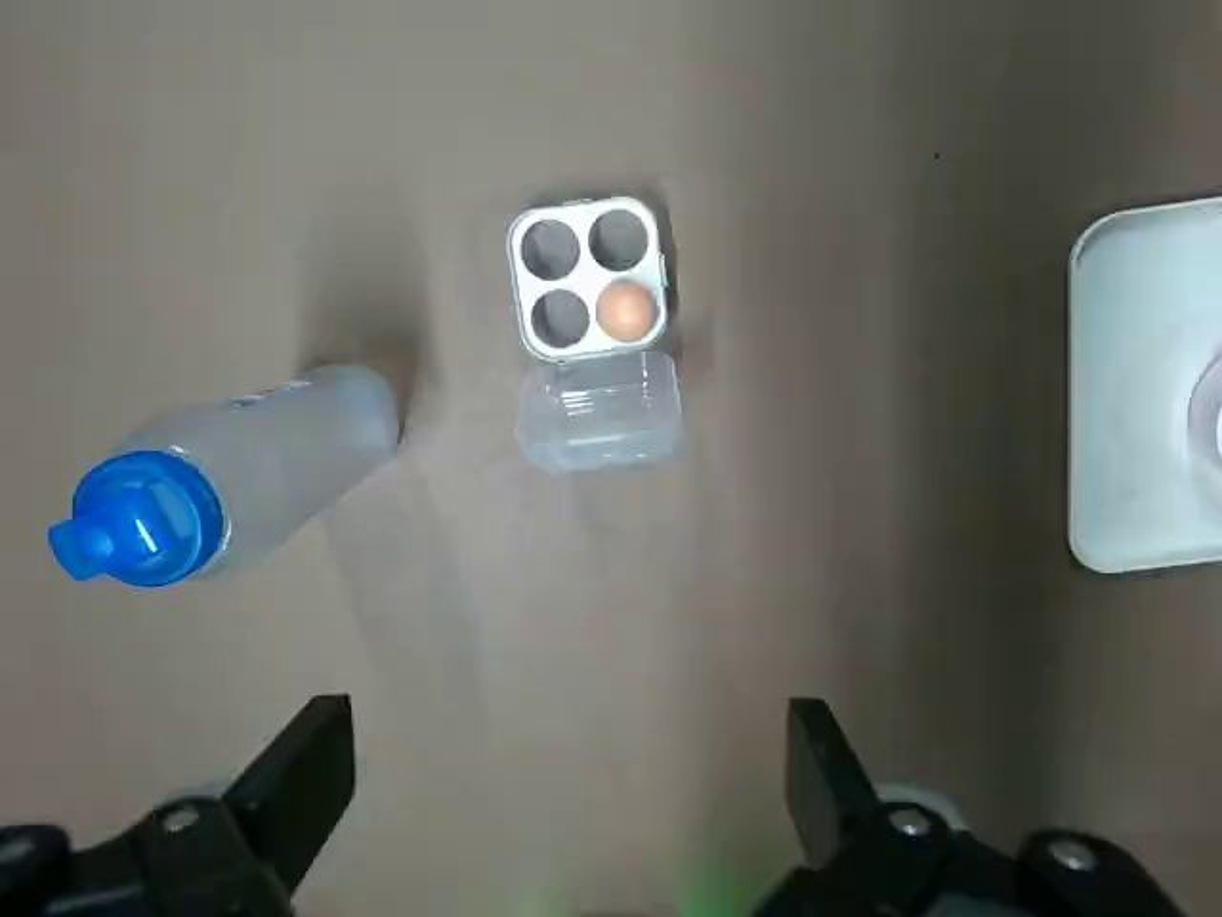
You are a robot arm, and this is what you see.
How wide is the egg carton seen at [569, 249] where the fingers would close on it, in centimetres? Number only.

10.4

